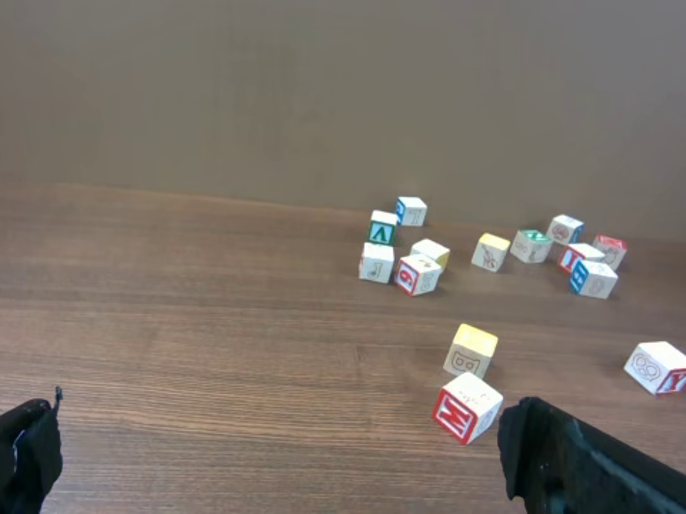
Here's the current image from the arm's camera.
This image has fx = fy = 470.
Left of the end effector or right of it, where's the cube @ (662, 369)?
right

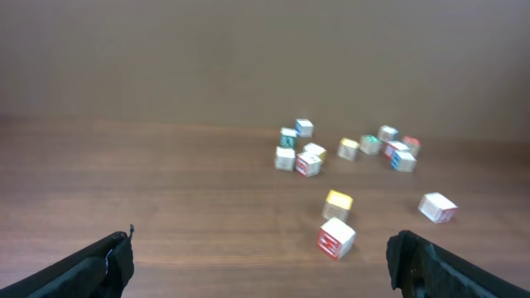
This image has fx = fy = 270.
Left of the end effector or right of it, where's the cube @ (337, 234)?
right

